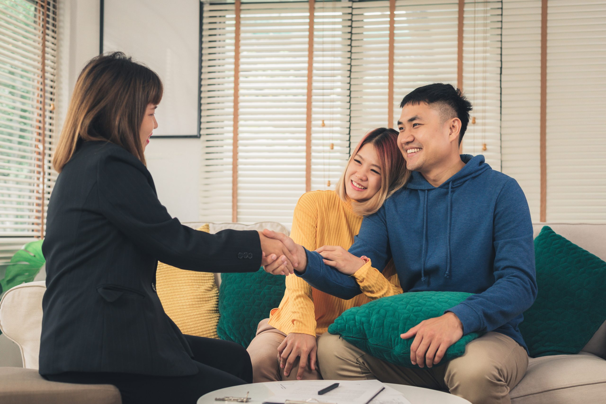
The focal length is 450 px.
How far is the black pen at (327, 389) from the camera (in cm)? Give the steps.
Edges: (317, 394), (339, 383)
Actual span parallel to the image plane ≈ 5.3 cm
Span in pixels = √((339 - 317)² + (394 - 383)²) = 25 px
Depth = focal length · actual span / span in pixels = 450 · 5.3 / 25 = 95.4 cm
